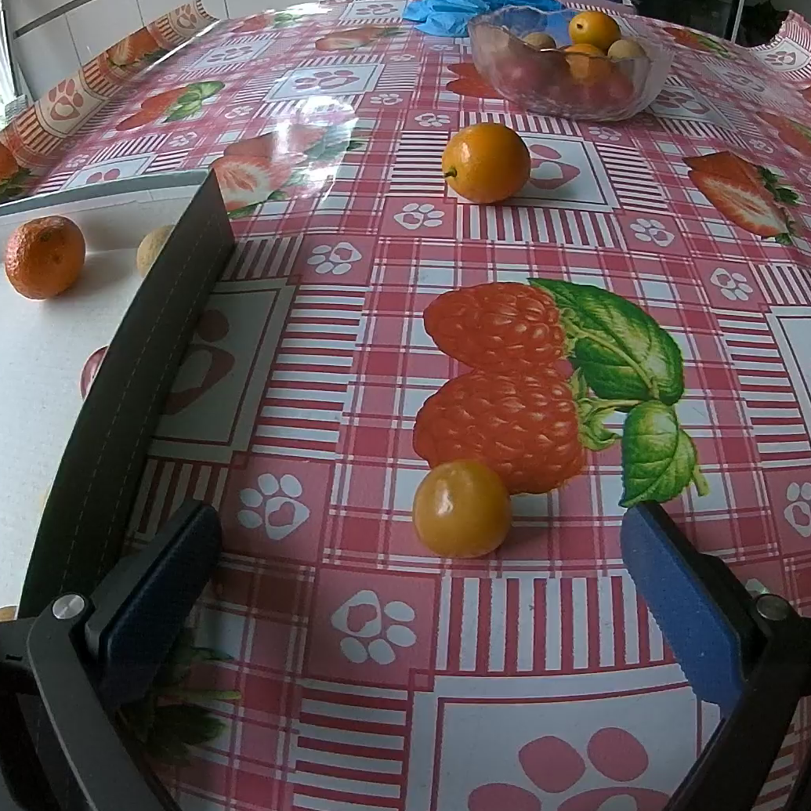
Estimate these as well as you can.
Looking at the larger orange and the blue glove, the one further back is the blue glove.
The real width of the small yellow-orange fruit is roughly 0.02 meters.
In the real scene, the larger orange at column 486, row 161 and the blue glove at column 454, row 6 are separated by 0.30 meters, point to point.
